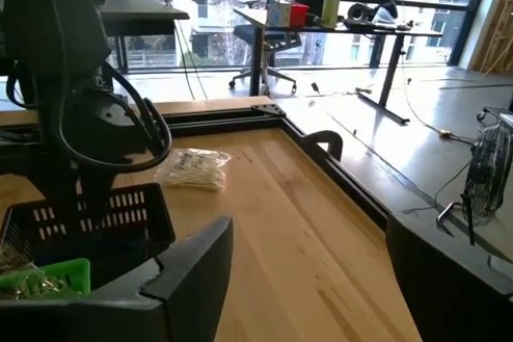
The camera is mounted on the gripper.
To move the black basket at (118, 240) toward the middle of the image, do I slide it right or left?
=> right
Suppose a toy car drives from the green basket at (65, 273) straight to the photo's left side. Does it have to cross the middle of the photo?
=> no
